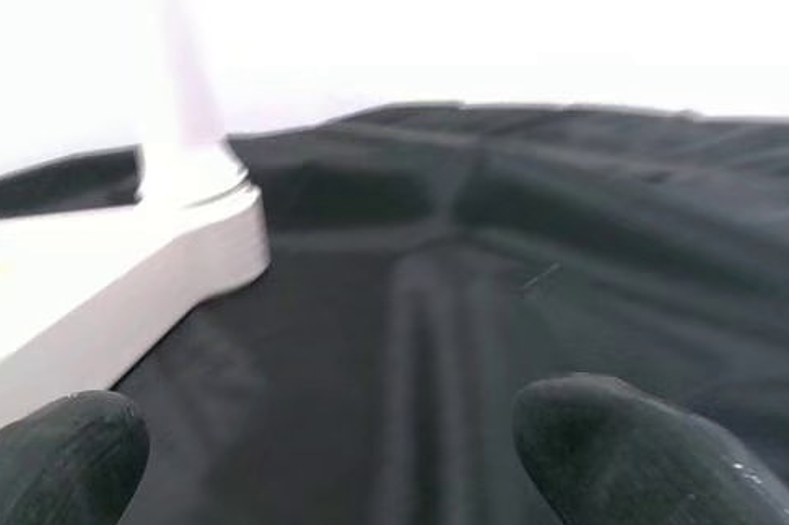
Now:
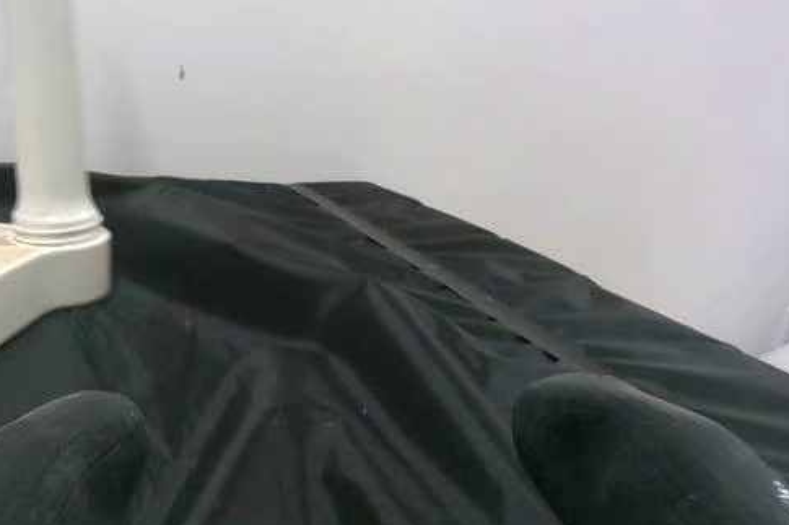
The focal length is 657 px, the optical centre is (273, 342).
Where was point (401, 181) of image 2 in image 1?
[445, 84]
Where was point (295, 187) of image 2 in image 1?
[337, 121]
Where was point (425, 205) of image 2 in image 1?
[475, 103]
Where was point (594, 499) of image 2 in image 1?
on the gripper
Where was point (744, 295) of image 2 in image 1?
out of view
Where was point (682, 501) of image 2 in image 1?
on the gripper
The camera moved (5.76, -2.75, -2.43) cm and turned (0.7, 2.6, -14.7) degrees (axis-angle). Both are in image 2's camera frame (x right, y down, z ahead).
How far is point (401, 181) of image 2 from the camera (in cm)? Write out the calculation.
Match in image 1: (445, 84)
Lens distortion: small
Without the rotation = (445, 84) rotated by (-0.7, -2.6, 14.7) degrees = (471, 144)
Shift in x = 471 − 401 = 70 px
Pixels from centre = 471 − 273 = 198 px
Depth = (focal length × move right − pixels from centre × move ahead) ÷ shift = (657 × 5.76 − 198 × (-2.43)) ÷ 70 = (3784.32 − (-481.14)) ÷ 70 = 4265.46 ÷ 70 = 60.9 cm
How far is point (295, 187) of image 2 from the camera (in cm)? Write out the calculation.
Match in image 1: (337, 121)
Lens distortion: small
Without the rotation = (337, 121) rotated by (-0.7, -2.6, 14.7) degrees = (360, 150)
Shift in x = 360 − 295 = 65 px
Pixels from centre = 360 − 273 = 87 px
Depth = (focal length × move right − pixels from centre × move ahead) ÷ shift = (657 × 5.76 − 87 × (-2.43)) ÷ 65 = (3784.32 − (-211.41)) ÷ 65 = 3995.73 ÷ 65 = 61.5 cm
